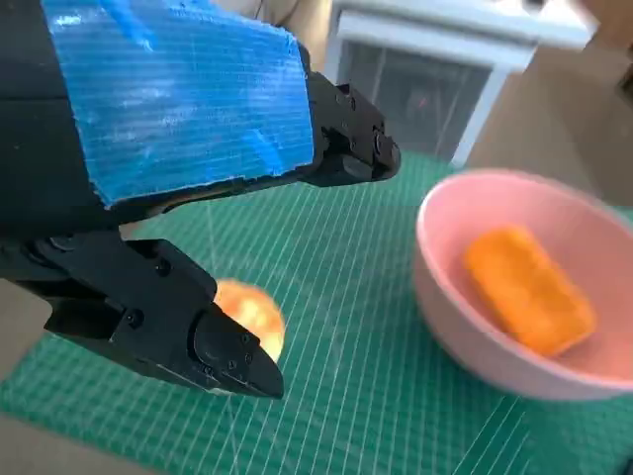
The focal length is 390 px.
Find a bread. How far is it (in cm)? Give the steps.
Location: (539, 306)
Edges: (478, 238), (573, 345)
Apparent size = √((573 - 478)² + (345 - 238)²) = 143 px
Physical size ≈ 10.8 cm
Distance from the camera = focal length · physical size / apparent size = 390 · 10.8 / 143 = 29.5 cm
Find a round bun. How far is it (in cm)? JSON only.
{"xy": [247, 304], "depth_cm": 26.8}
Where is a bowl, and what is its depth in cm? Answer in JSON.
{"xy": [579, 232], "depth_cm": 33.2}
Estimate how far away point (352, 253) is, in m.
0.381
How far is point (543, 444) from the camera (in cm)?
27.2
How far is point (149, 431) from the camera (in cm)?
24.6
